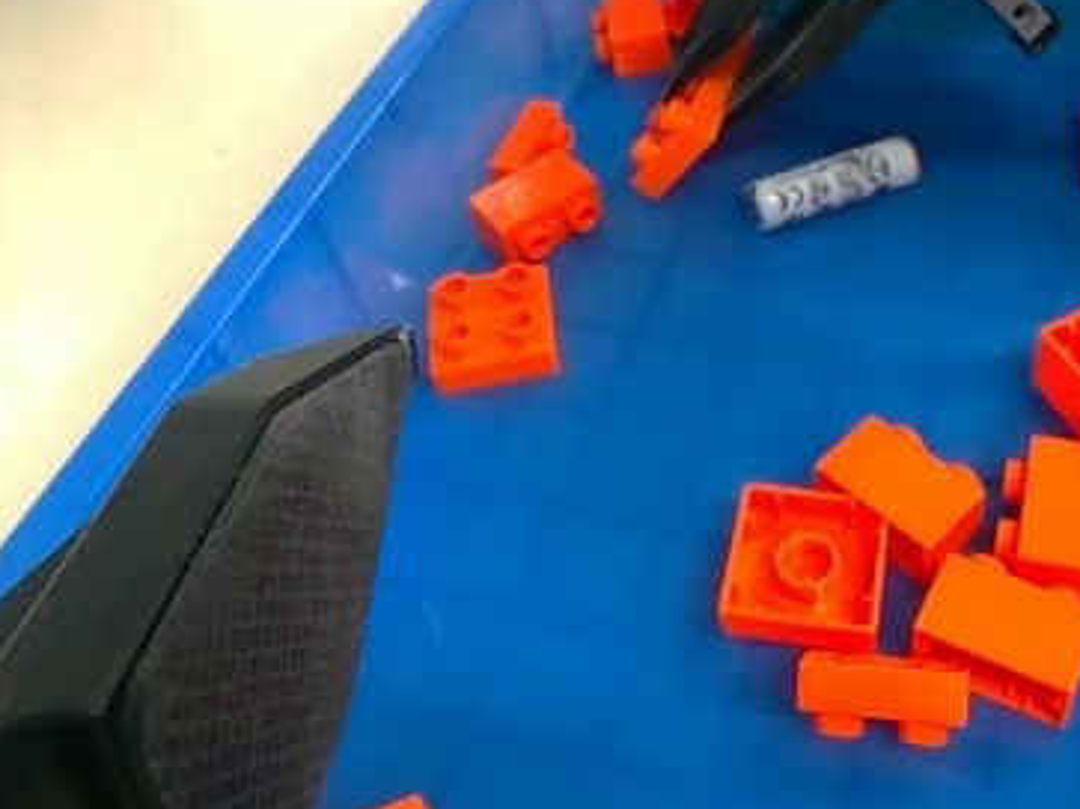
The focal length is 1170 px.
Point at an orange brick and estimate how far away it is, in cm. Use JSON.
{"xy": [929, 498], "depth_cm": 23.2}
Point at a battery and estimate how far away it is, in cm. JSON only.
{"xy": [849, 176], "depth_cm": 30.8}
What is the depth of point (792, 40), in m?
0.308
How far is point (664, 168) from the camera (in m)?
0.312
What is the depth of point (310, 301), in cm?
25.2
